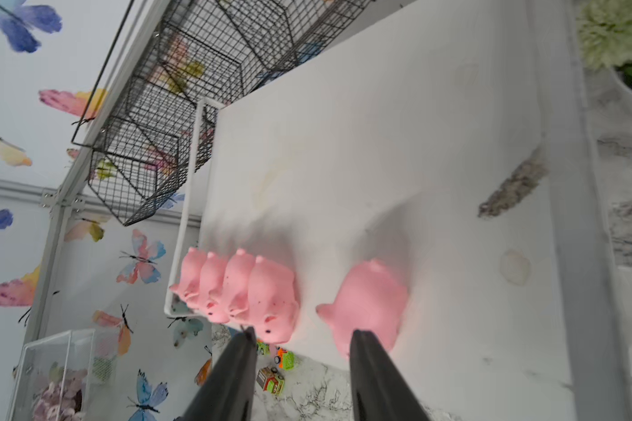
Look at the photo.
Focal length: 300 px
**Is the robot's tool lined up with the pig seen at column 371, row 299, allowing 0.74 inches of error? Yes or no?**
No

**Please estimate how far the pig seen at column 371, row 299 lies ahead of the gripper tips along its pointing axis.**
About 3.7 centimeters

